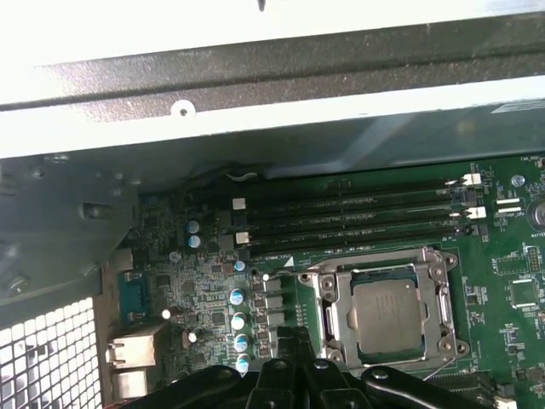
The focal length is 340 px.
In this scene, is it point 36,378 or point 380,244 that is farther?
point 380,244

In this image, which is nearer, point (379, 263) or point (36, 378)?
point (36, 378)

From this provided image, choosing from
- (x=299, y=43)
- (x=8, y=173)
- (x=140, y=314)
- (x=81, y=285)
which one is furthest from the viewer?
(x=140, y=314)

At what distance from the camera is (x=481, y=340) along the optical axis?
0.697 feet

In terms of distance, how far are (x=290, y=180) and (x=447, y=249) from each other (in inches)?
4.36

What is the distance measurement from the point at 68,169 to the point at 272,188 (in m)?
0.124

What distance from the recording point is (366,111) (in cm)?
7.1

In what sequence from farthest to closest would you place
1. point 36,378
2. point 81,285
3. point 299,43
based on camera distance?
point 81,285
point 36,378
point 299,43

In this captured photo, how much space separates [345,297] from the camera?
0.206 m

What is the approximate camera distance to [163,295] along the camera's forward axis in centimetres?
21.5

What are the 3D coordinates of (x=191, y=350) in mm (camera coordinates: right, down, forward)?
(-52, 90, 213)

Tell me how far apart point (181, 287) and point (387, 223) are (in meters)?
0.138

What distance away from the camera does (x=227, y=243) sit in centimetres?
21.5

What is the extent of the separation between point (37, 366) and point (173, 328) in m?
0.086

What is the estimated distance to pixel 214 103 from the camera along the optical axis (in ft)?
0.232

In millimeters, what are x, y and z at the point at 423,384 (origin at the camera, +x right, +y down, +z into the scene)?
(43, 50, 94)

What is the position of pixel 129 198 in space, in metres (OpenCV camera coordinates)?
(-0.073, -0.005, 0.171)

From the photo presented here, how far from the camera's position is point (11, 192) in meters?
0.093

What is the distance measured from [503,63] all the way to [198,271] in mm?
188

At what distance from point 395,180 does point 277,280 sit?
100 mm

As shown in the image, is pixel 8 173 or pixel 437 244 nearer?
pixel 8 173

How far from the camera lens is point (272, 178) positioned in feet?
0.715

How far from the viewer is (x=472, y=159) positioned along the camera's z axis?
0.219 m
